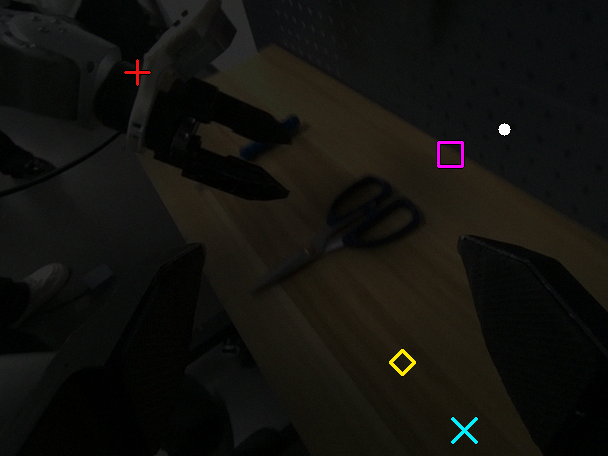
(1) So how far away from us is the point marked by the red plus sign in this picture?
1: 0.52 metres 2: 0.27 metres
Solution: 2
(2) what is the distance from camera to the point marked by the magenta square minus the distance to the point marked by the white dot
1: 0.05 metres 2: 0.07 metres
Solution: 1
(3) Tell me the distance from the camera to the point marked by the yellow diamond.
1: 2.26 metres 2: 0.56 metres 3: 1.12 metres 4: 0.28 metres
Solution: 4
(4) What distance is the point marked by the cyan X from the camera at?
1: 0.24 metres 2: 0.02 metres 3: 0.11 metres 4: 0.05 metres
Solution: 1
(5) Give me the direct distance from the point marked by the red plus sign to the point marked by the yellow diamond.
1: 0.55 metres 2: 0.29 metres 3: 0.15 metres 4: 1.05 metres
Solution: 2
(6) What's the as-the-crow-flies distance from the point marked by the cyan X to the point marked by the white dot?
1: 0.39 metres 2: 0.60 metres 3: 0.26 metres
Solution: 3
